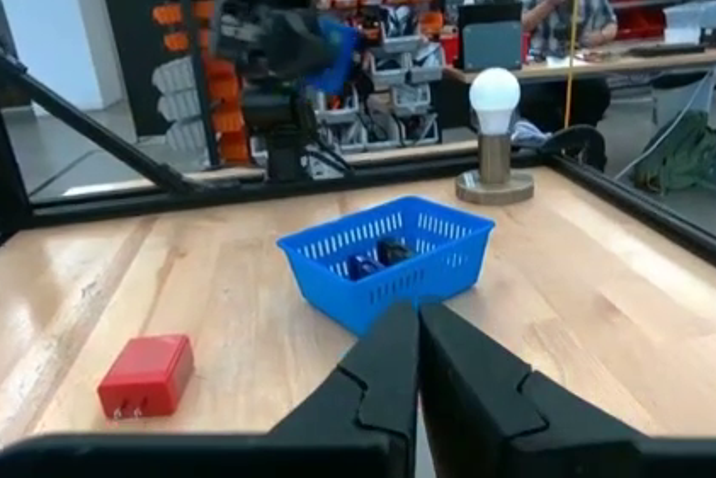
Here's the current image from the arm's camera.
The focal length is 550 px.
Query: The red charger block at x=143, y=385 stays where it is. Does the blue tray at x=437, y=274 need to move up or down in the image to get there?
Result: Down.
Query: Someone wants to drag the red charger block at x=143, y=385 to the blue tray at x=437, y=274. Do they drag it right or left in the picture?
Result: Right.
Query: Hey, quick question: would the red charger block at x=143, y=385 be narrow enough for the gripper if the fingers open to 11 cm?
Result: Yep.
